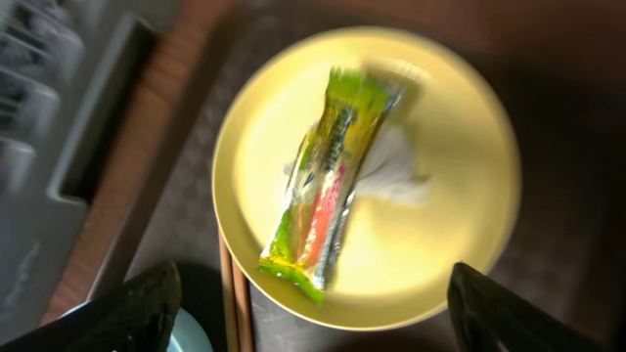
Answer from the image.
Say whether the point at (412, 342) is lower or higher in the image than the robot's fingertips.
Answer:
Lower.
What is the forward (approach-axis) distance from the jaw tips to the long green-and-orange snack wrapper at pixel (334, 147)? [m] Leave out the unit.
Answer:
0.098
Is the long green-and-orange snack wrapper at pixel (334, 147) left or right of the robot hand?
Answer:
right
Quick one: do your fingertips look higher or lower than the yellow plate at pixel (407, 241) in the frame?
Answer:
Lower.
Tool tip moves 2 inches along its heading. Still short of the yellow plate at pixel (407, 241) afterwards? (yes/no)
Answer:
Yes.
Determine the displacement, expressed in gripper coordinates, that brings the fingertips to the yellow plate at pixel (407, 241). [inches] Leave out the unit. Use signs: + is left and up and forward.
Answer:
-2.4, -2.0, 3.7
